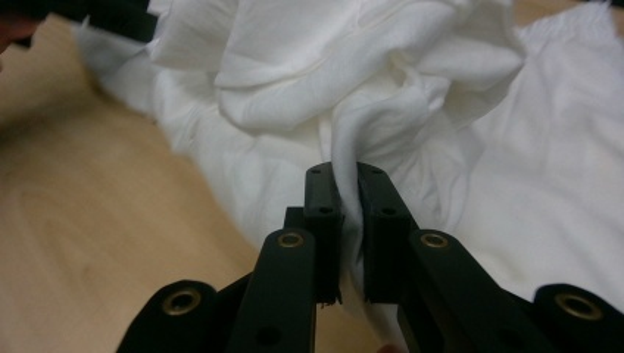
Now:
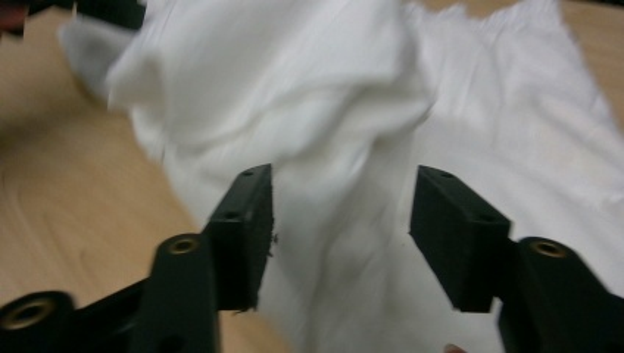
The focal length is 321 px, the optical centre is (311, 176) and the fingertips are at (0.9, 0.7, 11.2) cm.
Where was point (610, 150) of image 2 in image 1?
out of view
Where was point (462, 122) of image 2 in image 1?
[505, 146]
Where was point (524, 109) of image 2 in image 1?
[578, 131]
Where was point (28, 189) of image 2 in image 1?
[32, 193]
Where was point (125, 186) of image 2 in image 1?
[133, 193]
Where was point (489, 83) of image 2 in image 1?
[537, 99]
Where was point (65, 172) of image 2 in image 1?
[70, 175]
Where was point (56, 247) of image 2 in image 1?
[58, 261]
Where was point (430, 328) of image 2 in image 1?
out of view
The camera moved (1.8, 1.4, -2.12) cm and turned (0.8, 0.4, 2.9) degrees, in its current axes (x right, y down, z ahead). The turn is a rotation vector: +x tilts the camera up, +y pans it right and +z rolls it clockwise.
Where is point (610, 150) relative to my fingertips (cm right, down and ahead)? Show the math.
In image 1: out of view, so can't triangulate
Depth by eye ≈ 21.4 cm
Right of the camera ≈ 20.1 cm
Down from the camera ≈ -1.7 cm
From the fingertips = (right, down, depth) − fingertips = (20.1, -1.7, 21.4) − (0.9, 0.7, 11.2) = (19.2, -2.4, 10.2) cm
Is that point where the fingertips would close? no
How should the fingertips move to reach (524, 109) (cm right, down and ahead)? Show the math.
In image 1: (578, 131)
Lens distortion: small
Corrected for the turn = (578, 131) rotated by (-0.8, -0.4, -2.9) degrees = (571, 123)
Shift in x = 571 − 524 = 47 px
Pixels from centre = 571 − 311 = 260 px
Depth = (focal length × move right − pixels from centre × move ahead) / shift = (321 × 1.8 − 260 × (-2.12)) / 47 = (577.8 − (-551.2)) / 47 = 1129 / 47 = 24.0 cm
Right of the camera ≈ 16.1 cm
Down from the camera ≈ -5.0 cm
From the fingertips = (right, down, depth) − fingertips = (16.1, -5.0, 24.0) − (0.9, 0.7, 11.2) = (15.2, -5.7, 12.8) cm
Is that point where the fingertips would close? no
